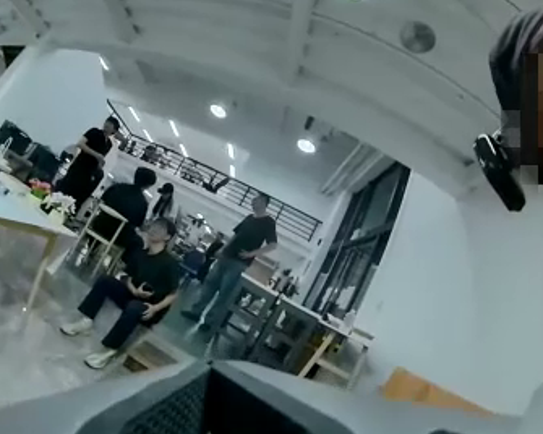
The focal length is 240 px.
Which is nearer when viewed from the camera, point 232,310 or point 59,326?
point 59,326

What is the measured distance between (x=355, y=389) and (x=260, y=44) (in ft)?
9.039

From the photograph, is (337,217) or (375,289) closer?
(375,289)

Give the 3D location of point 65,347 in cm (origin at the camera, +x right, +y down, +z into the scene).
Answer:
(-109.3, 71.3, 91.3)

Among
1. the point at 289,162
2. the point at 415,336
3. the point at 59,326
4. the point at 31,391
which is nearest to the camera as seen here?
the point at 31,391

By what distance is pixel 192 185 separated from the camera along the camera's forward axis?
4.401 meters

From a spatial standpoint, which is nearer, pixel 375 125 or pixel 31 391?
pixel 31 391

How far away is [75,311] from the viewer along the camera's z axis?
1.276m

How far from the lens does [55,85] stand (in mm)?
2183

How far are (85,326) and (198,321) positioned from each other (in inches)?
47.44

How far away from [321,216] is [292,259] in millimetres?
1030

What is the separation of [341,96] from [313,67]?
295 millimetres

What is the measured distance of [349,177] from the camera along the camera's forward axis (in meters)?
4.875

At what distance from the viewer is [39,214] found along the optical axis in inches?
33.05

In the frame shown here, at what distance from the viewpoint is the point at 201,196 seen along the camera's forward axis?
4391mm

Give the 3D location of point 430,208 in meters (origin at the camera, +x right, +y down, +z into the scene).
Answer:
(1.573, -0.113, 2.367)

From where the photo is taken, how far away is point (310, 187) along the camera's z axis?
16.263ft

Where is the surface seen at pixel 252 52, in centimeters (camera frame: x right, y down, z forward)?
(-9.3, -128.9, 178.1)

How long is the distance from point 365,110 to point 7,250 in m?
3.073

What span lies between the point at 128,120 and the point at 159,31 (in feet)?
11.162

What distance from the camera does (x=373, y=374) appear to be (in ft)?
5.626

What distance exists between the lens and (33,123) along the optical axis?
2086 millimetres

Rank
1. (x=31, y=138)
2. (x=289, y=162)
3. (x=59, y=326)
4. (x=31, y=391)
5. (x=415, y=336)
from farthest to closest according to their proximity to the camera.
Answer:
(x=289, y=162), (x=31, y=138), (x=415, y=336), (x=59, y=326), (x=31, y=391)
